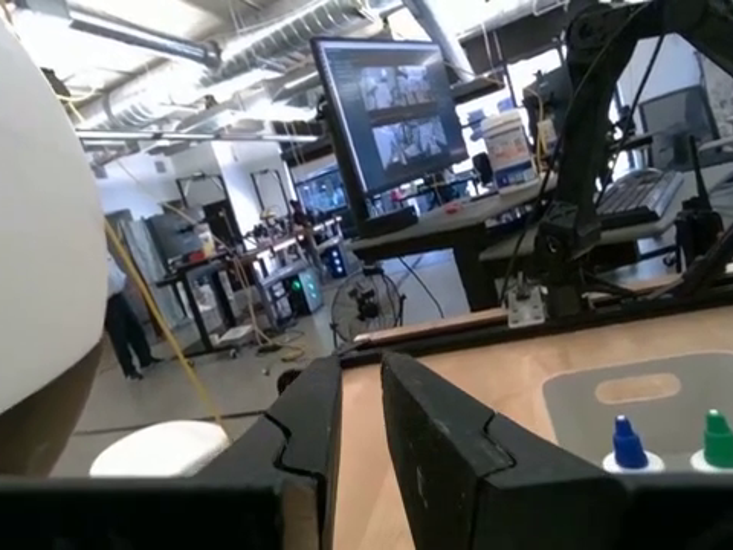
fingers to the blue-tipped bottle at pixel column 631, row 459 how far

212 mm.

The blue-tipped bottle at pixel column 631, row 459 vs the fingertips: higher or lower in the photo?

Lower.

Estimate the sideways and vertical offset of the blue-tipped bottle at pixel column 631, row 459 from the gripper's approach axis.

Right: 149 mm, down: 111 mm.

